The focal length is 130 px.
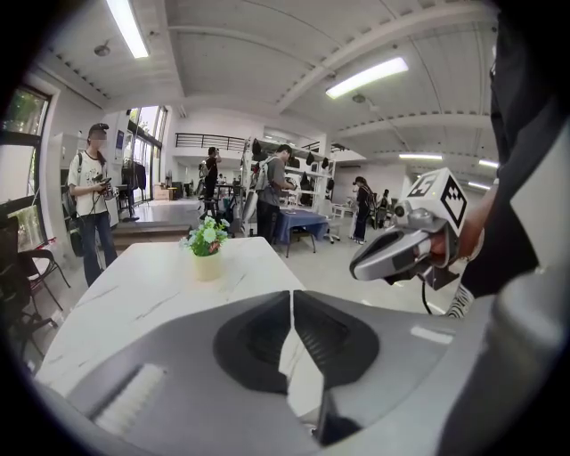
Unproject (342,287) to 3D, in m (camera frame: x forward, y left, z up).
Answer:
(1.473, -0.671, -0.735)

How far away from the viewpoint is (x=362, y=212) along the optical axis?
2914 mm

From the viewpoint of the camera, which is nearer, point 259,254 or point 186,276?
point 186,276

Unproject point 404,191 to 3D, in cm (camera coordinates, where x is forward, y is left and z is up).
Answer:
(423.4, -470.4, 142.8)

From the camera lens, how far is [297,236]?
2577mm

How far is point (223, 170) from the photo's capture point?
6431mm

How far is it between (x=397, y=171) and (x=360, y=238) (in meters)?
3.978

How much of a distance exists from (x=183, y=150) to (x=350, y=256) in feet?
27.272

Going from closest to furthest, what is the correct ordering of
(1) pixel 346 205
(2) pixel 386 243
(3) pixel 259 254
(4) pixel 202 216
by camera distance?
1. (2) pixel 386 243
2. (3) pixel 259 254
3. (4) pixel 202 216
4. (1) pixel 346 205

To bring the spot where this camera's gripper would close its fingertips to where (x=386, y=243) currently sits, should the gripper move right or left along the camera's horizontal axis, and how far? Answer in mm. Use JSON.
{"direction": "right", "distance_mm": 140}

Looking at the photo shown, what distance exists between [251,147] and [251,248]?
208.3cm

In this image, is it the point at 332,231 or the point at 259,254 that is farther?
the point at 332,231

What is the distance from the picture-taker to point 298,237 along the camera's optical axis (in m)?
2.623

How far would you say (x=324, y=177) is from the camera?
10.402 ft

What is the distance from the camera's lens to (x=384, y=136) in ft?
9.062

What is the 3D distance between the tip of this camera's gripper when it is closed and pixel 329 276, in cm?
176.3

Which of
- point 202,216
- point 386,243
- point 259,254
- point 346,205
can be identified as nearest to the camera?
point 386,243

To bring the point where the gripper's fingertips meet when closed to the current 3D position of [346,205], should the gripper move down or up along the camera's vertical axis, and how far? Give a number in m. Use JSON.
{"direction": "up", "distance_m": 0.607}

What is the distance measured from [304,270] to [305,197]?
2.799 metres

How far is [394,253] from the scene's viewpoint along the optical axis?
129 millimetres

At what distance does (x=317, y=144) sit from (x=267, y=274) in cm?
776.9

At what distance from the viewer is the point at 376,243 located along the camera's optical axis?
0.174 metres

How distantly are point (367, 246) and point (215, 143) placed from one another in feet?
26.350

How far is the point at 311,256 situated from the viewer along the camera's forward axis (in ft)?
7.200

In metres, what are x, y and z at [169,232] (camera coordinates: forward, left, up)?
(1.970, 2.129, -0.113)

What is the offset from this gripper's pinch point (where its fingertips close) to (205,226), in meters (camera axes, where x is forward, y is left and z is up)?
(0.245, 0.246, 0.053)

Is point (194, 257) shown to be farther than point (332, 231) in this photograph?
No
